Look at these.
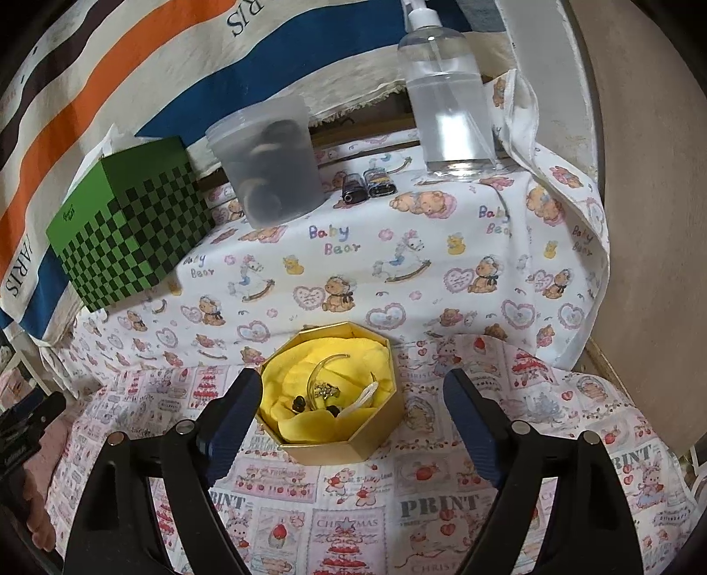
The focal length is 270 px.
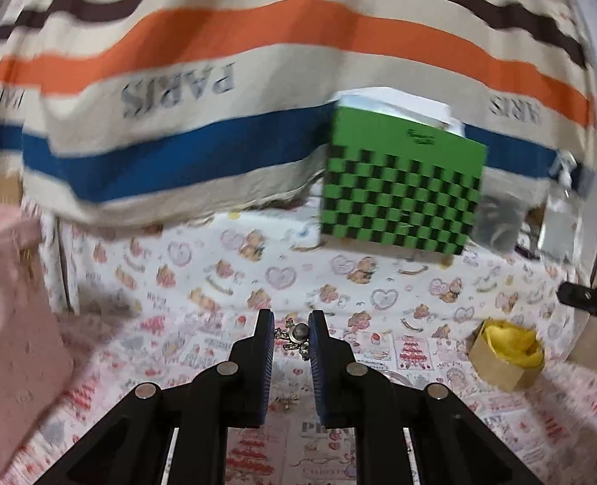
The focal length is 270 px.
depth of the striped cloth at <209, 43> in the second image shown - 0.22 m.
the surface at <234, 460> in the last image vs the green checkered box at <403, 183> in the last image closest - The surface at <234, 460> in the last image.
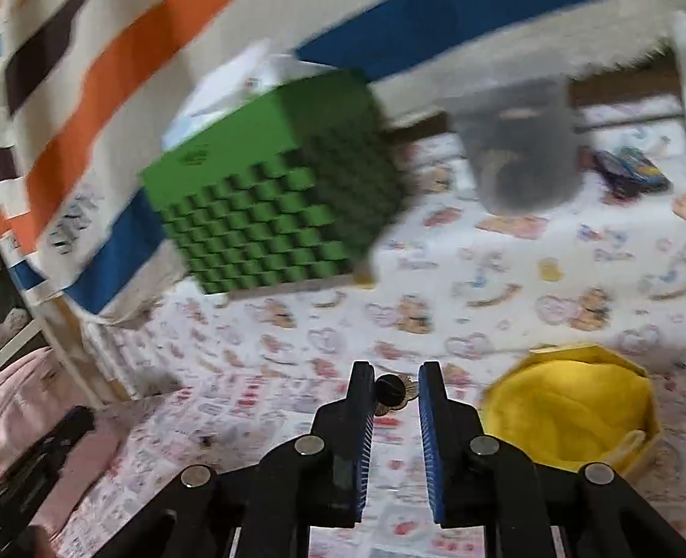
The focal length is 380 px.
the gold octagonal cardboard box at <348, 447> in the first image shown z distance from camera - 0.16 m.
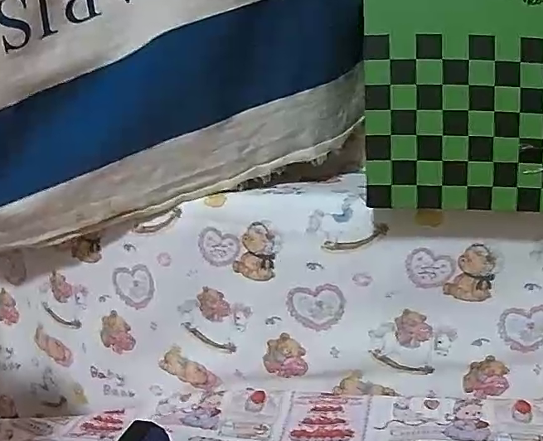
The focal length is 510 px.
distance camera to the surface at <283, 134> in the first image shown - 0.18 m.
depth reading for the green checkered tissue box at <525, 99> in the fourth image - 0.23 m.
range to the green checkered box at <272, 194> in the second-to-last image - 0.24 m.
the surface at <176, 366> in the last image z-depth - 0.36 m.
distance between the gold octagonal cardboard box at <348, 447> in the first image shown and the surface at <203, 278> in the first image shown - 0.19 m.
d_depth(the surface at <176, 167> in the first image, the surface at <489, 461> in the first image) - 0.17 m.
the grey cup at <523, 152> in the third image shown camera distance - 0.20 m.
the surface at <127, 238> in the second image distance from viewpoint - 0.31 m.
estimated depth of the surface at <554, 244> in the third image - 0.20 m.
